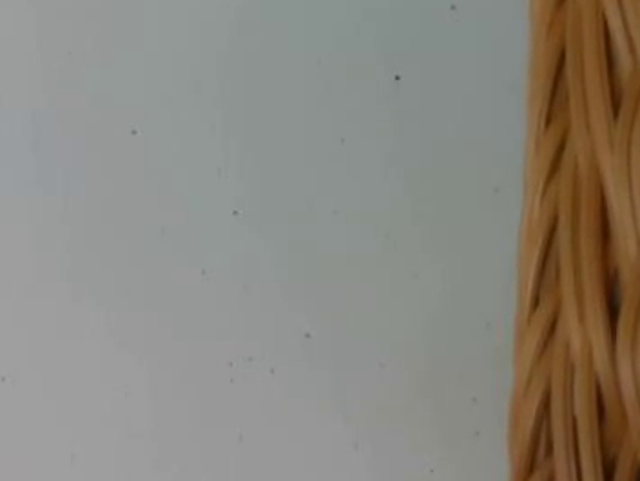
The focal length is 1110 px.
Measure the straight-line distance from point <316, 146> to point <394, 273>. Report lengths in cm. Roughly is fine. Leave out the unit. 3
Measure the straight-line distance from point <149, 343> to point <363, 458>. Report lengths in cm. Roughly is fine. Leave out the unit. 5
Measure the straight-line distance from point <113, 418> to point <115, 307>. Report lengths in cm. Roughly is fine. Leave out the unit. 2
Let me know the depth of point <363, 273>. Report lengths in cm. Roughly is fine. Leave out the unit. 24
quick q: point <113, 418> under 30 centimetres from the cam? (yes/no) yes
